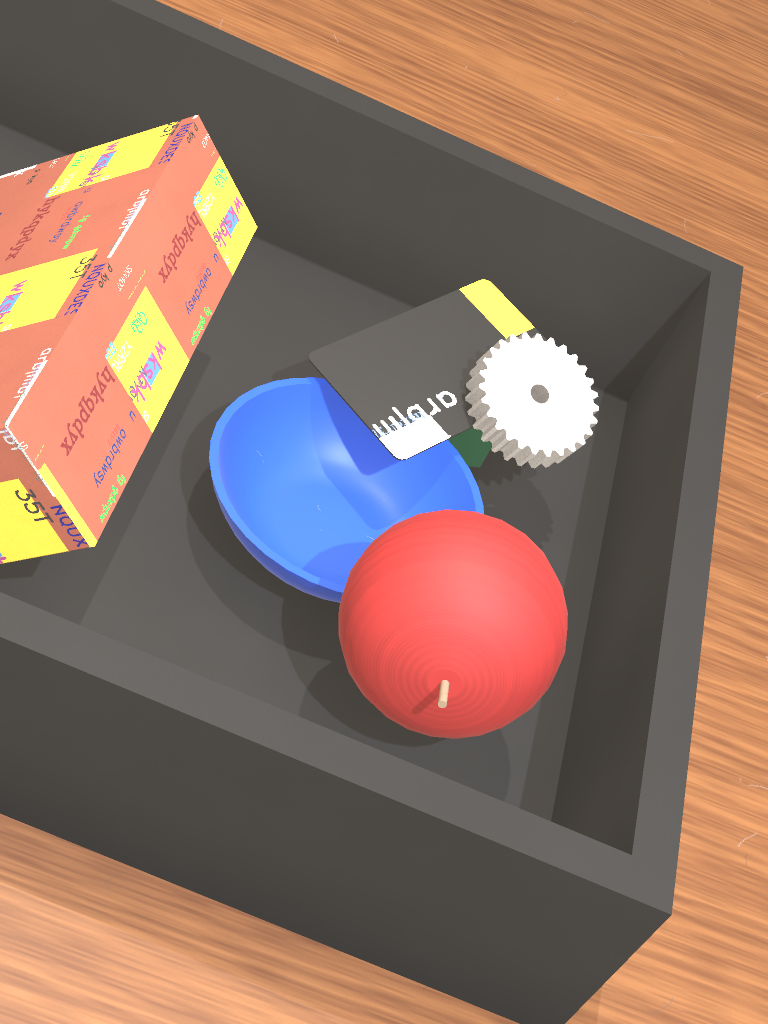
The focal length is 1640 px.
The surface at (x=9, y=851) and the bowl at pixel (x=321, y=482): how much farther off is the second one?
The front-to-back separation from the surface at (x=9, y=851) back to the bowl at pixel (x=321, y=482) is 12.5 cm.
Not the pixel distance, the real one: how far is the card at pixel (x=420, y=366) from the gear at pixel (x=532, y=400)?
The card at pixel (x=420, y=366) and the gear at pixel (x=532, y=400) sit about 4.2 cm from each other.
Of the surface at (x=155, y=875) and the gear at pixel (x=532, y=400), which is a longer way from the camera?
Of the surface at (x=155, y=875) and the gear at pixel (x=532, y=400), the one farther from the camera is the gear at pixel (x=532, y=400).
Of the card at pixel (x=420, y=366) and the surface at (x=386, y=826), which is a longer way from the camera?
Comparing how far the card at pixel (x=420, y=366) and the surface at (x=386, y=826) are from the camera, the farther is the card at pixel (x=420, y=366).
